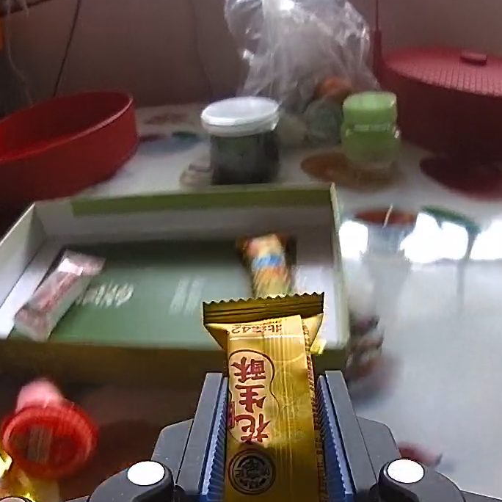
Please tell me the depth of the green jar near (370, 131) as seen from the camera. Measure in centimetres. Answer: Depth: 38.4 centimetres.
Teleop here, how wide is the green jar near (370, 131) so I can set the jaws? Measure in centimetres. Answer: About 5.2 centimetres across.
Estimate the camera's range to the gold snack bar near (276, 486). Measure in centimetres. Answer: It's roughly 10.1 centimetres from the lens.
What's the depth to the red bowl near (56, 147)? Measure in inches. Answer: Depth: 15.2 inches.
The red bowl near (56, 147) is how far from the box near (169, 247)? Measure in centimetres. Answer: Roughly 17.2 centimetres.
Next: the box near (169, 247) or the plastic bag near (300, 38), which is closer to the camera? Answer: Going with the box.
